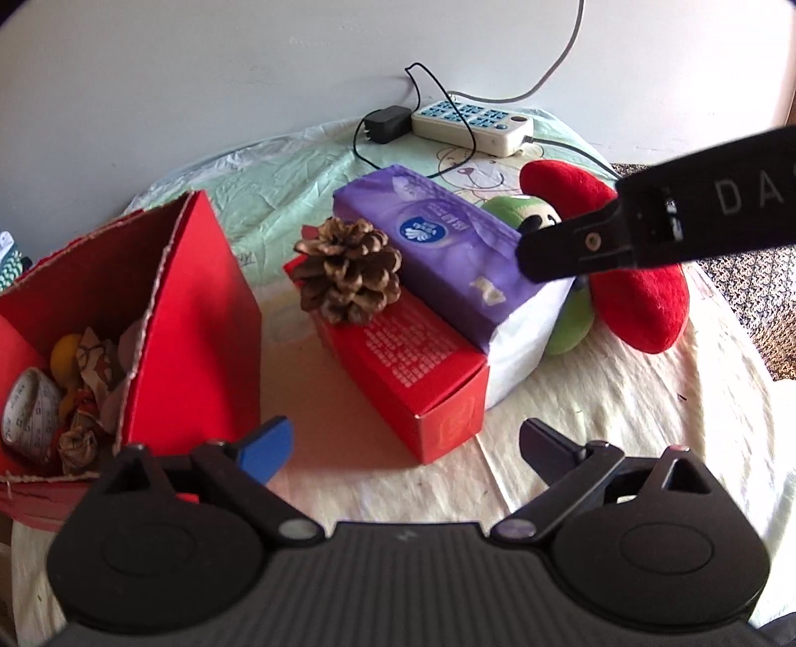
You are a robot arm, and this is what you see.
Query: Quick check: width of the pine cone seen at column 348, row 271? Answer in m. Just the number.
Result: 0.050
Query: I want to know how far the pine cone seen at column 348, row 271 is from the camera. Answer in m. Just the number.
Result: 0.155
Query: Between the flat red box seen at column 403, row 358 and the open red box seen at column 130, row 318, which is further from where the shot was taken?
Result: open red box
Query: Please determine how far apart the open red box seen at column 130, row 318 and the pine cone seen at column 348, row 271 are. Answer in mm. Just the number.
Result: 229
